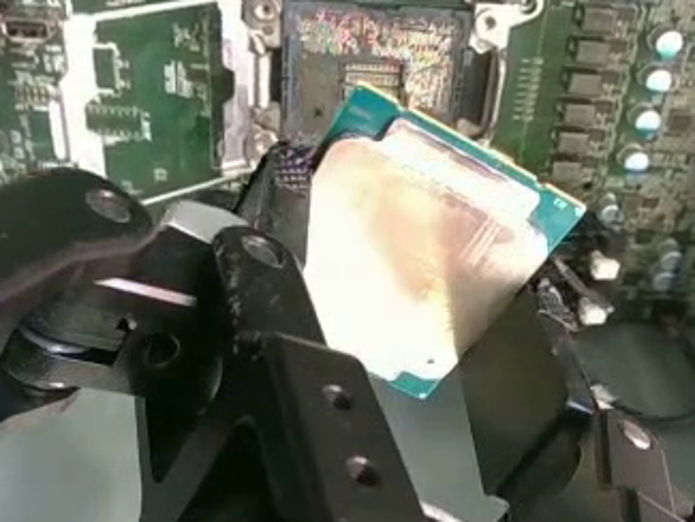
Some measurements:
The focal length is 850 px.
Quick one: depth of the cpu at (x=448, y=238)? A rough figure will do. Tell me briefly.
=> The distance between the lens and the cpu at (x=448, y=238) is 14 centimetres.
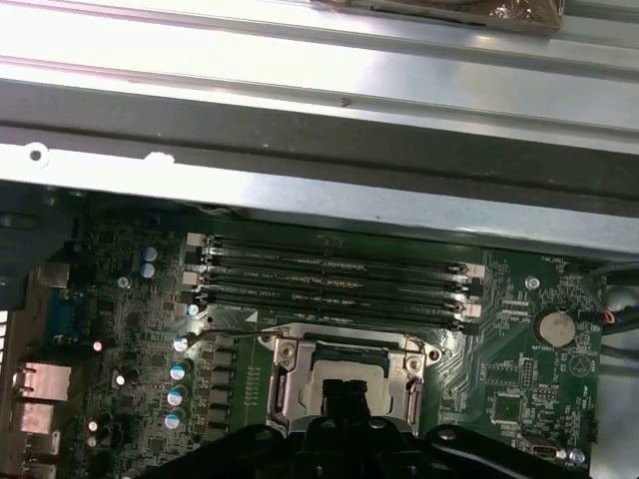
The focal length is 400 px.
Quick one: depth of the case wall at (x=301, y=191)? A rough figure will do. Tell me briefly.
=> The distance between the lens and the case wall at (x=301, y=191) is 7 centimetres.
